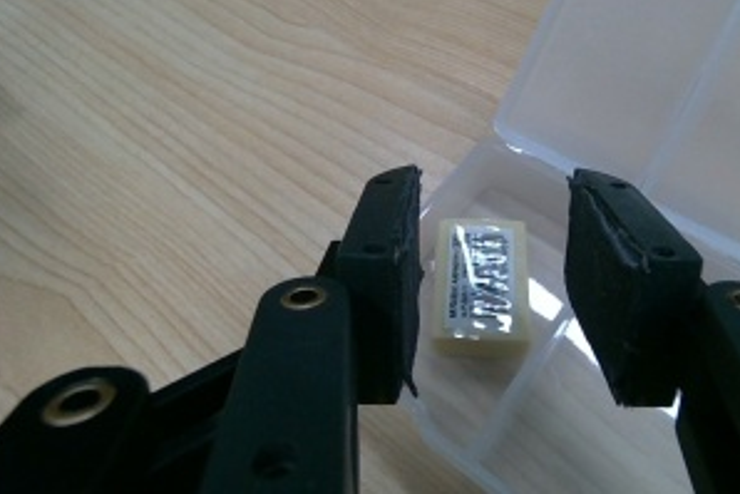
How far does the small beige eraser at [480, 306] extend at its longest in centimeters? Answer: 3.4 centimeters
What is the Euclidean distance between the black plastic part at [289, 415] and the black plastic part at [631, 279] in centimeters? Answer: 5.6 centimeters
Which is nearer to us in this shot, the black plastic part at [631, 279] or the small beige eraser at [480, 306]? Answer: the black plastic part
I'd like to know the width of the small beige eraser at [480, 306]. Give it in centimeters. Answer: 2.1 centimeters
